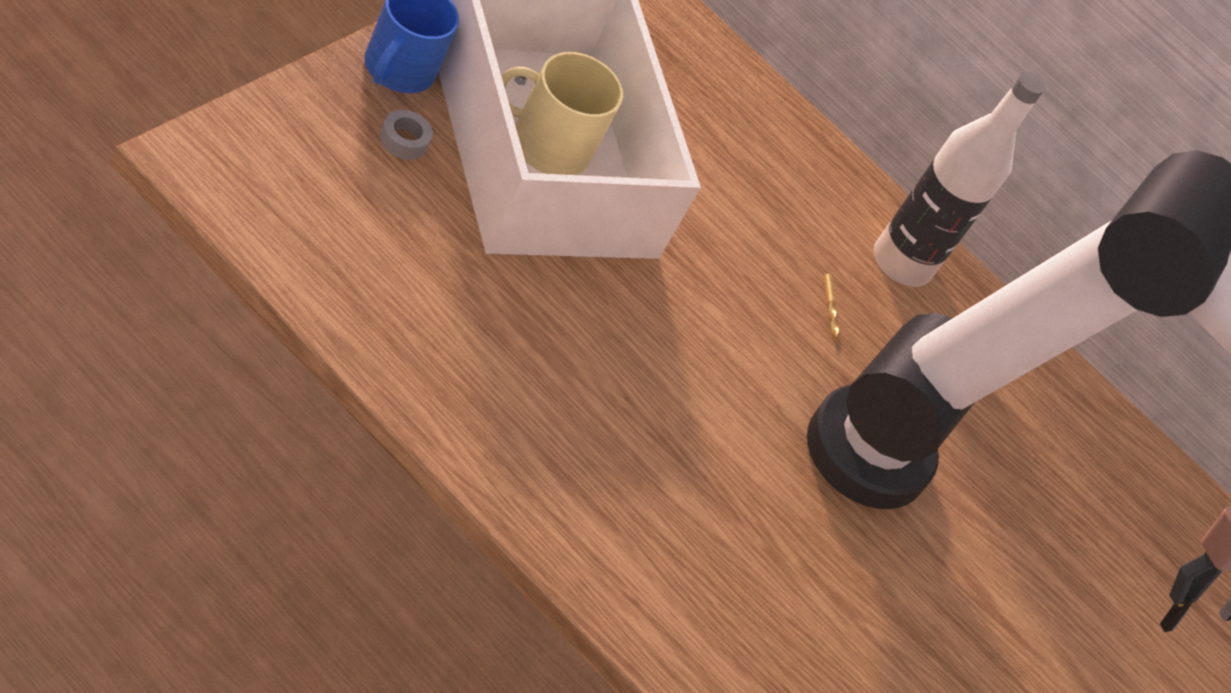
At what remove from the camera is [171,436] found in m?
2.923

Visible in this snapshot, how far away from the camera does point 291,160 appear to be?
2.267 meters

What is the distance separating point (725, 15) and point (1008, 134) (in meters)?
0.765

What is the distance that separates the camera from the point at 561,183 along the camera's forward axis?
87.34 inches

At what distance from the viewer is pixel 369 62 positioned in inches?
93.58

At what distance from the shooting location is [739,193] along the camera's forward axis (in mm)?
2476

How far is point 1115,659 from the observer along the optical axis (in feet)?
7.413

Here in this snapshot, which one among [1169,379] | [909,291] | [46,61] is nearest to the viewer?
[909,291]

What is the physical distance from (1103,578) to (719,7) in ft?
3.450

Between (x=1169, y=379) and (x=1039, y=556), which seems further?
(x=1169, y=379)

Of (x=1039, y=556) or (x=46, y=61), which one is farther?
(x=46, y=61)

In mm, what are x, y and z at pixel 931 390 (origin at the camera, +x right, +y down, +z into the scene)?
(308, 42, 2144)

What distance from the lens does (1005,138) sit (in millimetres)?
2325

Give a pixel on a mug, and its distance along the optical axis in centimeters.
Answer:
[559,126], 232.7 centimeters

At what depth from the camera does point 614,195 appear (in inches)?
88.85

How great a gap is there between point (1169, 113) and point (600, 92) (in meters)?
0.713

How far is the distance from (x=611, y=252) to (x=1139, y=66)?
28.53 inches

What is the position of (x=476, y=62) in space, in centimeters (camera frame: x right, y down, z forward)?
(-14.7, -29.9, 231.6)
